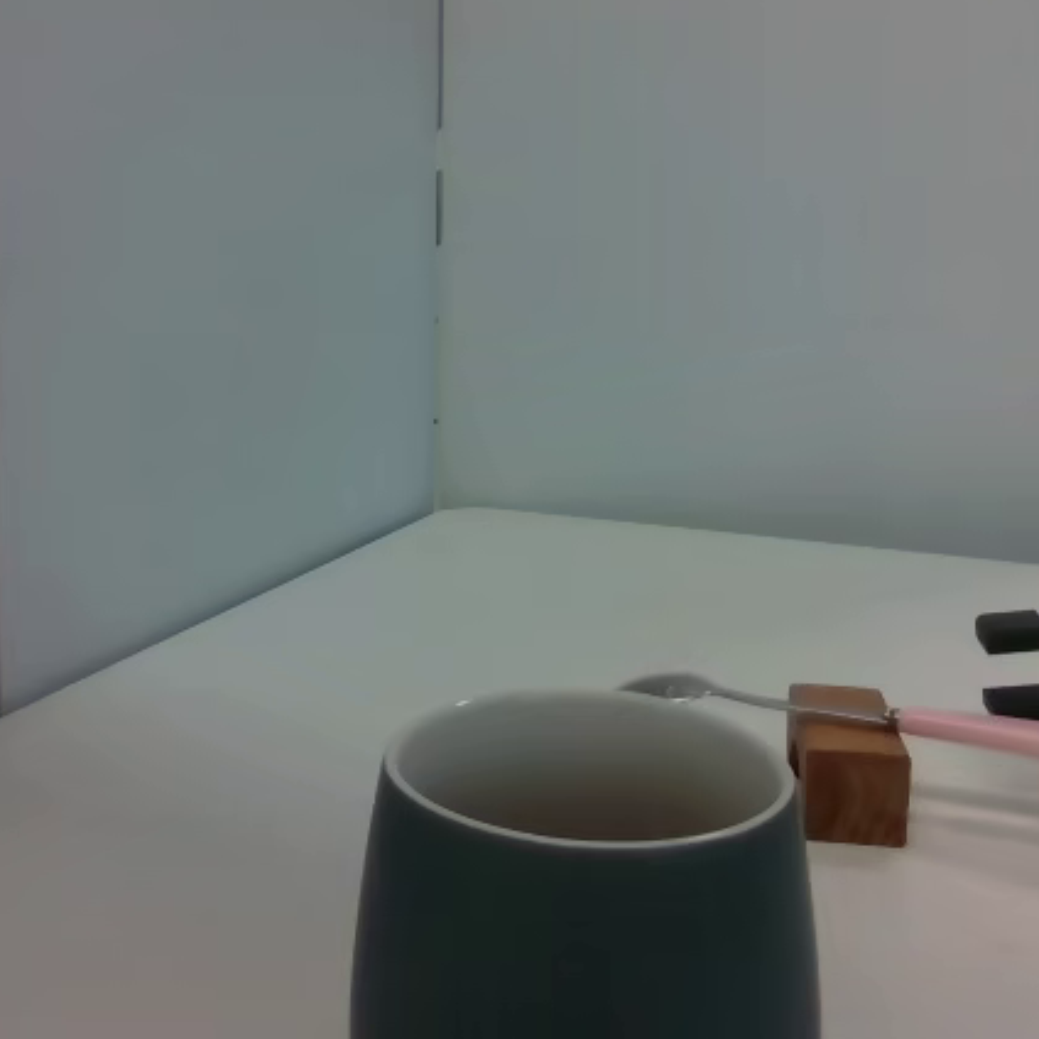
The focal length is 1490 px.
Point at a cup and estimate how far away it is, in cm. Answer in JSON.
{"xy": [584, 866], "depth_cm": 24.4}
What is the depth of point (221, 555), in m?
0.68
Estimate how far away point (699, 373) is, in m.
0.83
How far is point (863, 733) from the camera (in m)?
0.45
